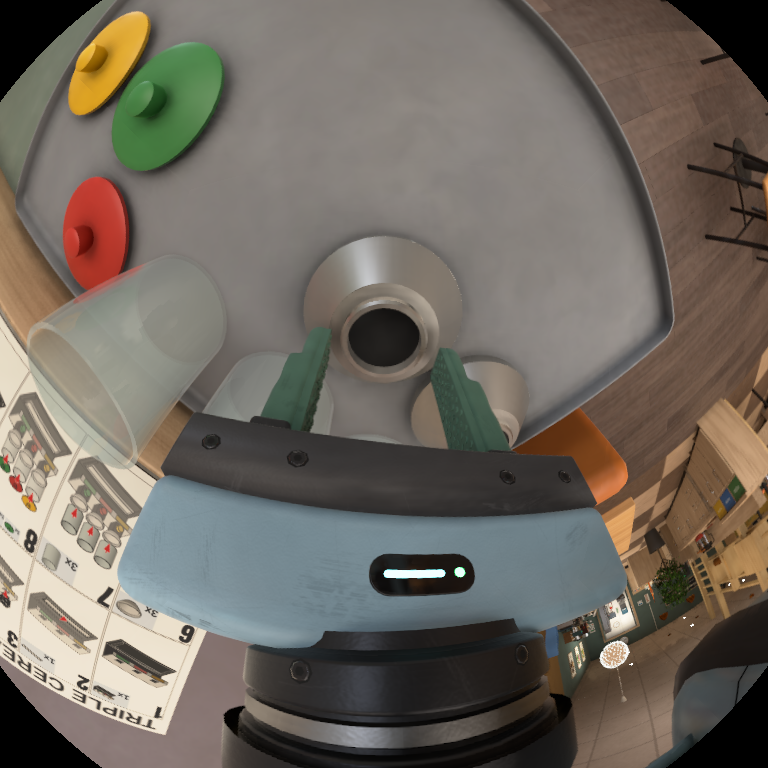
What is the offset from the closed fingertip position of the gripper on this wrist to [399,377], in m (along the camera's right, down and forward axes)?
(0.010, 0.012, 0.028)

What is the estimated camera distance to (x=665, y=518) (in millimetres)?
2828

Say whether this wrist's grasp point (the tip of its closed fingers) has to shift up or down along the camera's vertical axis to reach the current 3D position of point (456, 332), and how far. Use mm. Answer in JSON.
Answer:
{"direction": "up", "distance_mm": 19}

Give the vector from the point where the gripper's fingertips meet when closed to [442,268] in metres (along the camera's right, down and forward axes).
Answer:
(0.036, -0.055, 0.013)

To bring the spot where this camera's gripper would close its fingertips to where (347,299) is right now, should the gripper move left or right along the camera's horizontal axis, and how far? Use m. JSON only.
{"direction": "left", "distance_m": 0.019}

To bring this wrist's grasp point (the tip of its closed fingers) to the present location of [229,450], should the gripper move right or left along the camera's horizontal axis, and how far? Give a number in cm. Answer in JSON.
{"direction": "left", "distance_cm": 3.3}

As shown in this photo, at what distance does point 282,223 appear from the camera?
15.7 cm

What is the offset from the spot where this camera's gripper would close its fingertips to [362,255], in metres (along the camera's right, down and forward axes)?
(-0.012, -0.058, 0.001)

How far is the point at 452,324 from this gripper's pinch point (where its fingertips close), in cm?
5.5

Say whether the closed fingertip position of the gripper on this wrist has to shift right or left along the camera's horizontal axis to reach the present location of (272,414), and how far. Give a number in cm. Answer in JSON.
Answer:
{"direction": "left", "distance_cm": 3.4}

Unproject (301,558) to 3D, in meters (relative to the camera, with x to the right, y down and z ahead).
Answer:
(-0.014, 0.029, 0.040)

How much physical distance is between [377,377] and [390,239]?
86mm

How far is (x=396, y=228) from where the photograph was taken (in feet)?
0.53

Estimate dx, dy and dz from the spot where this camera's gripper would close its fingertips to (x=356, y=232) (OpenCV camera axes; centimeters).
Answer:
(-1.7, -8.0, 1.2)

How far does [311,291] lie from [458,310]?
0.313 ft

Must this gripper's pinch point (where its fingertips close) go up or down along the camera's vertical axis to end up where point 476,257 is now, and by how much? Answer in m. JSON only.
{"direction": "up", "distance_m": 0.069}

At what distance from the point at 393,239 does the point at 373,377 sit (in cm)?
8.6

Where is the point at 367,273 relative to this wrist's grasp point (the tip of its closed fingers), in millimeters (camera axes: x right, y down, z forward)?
(-9, -44, -4)

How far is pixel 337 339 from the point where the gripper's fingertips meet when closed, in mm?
31

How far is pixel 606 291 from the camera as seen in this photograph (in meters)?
0.18
